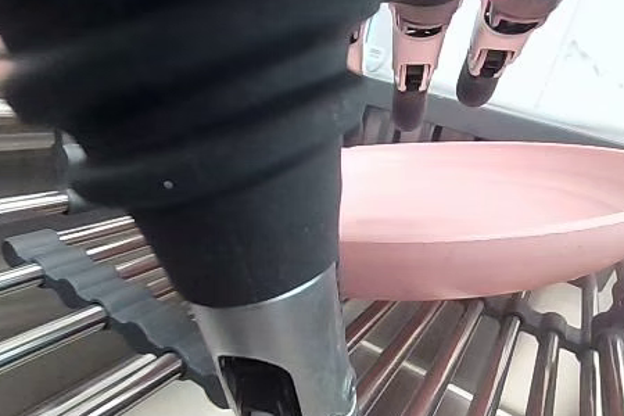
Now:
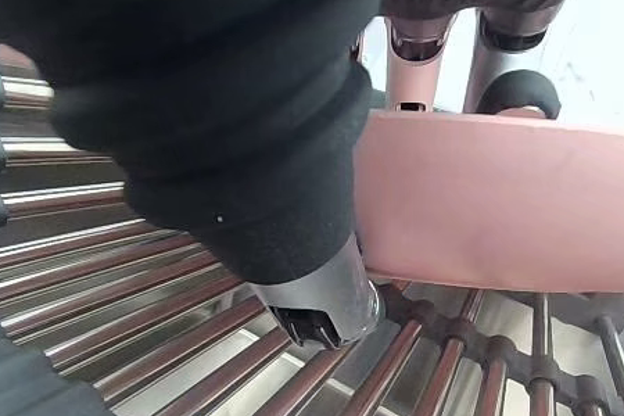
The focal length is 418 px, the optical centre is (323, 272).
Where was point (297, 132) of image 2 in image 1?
on the gripper
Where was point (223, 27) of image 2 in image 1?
on the gripper
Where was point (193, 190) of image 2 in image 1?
on the gripper
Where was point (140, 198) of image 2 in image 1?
on the gripper
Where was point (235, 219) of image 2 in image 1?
on the gripper
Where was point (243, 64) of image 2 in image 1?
on the gripper
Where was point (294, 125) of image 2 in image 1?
on the gripper
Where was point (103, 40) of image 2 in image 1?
on the gripper
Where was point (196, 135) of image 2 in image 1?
on the gripper
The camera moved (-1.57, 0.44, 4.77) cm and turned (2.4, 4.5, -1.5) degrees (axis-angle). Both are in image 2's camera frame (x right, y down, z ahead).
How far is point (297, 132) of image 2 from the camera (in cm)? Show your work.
Match in image 1: it moves with the camera, so can't triangulate
Depth ≈ 4.9 cm
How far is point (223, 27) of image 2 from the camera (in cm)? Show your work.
Match in image 1: it moves with the camera, so can't triangulate
Depth ≈ 3.9 cm
